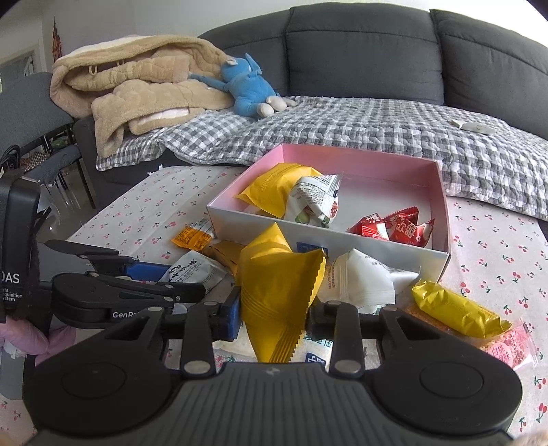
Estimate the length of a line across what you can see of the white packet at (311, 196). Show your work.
Actual size ≈ 5.2 cm
Opposite edges: (289, 193), (337, 201)
Size in the image = √((337 - 289)² + (201 - 193)²) = 49 px
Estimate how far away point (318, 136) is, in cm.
42.5
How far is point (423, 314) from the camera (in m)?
0.16
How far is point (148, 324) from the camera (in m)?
0.08
